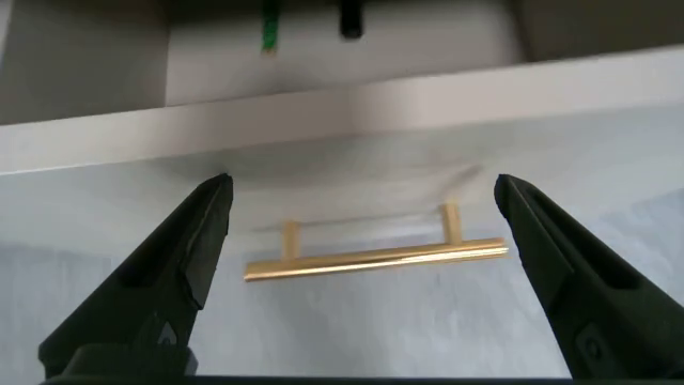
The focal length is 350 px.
<question>Next, the distance between pixel (402, 286) and pixel (402, 365). I need it in cm.</question>
<answer>13.5</answer>
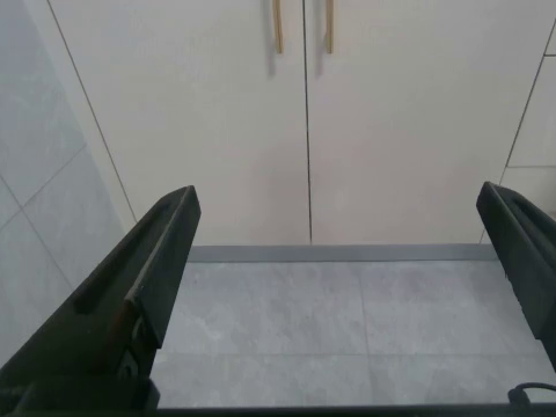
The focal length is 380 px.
<question>Next, the distance between pixel (269, 393) and pixel (387, 229). I need it in cm.</question>
<answer>45.2</answer>
